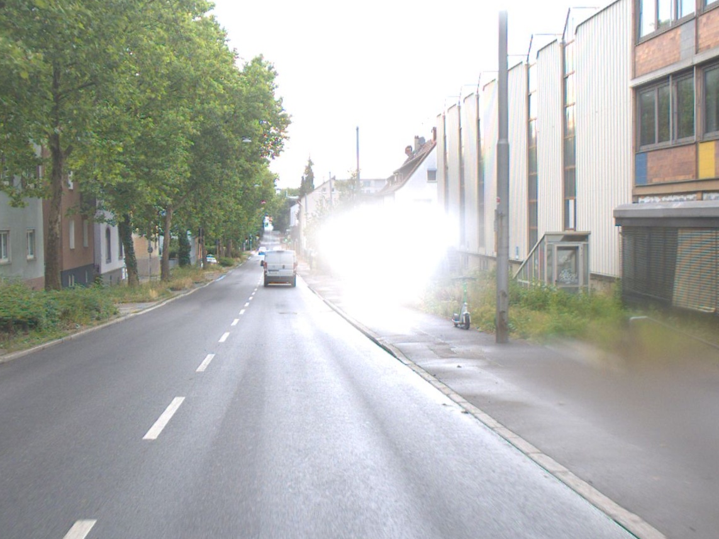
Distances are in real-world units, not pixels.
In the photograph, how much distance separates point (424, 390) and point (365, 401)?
1477 mm

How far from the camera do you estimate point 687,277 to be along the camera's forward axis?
92.3 ft

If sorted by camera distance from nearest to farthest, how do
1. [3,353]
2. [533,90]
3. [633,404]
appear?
[633,404] < [3,353] < [533,90]

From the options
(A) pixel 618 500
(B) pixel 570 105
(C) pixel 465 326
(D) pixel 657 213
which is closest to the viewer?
(A) pixel 618 500

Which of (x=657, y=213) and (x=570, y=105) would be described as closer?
(x=657, y=213)

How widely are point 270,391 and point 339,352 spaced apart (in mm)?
5881

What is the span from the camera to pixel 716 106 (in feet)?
93.9

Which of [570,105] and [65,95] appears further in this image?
[570,105]

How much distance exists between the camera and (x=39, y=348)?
1836 cm

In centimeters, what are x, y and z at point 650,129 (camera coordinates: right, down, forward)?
(943, -435, 3349)

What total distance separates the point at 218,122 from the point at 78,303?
29.6 meters

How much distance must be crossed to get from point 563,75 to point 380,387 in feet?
102

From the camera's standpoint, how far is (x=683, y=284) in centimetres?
2851

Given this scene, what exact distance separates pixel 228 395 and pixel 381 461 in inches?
180

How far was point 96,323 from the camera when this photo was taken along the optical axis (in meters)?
25.6

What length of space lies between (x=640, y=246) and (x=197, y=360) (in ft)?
63.1

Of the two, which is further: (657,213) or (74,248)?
(74,248)

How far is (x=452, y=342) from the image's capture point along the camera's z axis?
1935cm

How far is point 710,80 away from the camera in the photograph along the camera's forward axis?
28469 mm

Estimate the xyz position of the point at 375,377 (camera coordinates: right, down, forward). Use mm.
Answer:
(234, 1478, 14694)

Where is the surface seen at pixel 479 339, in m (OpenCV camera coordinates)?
(2.30, 1.29, 19.62)

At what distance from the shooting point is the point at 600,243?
37469 millimetres

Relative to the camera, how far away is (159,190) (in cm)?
4700
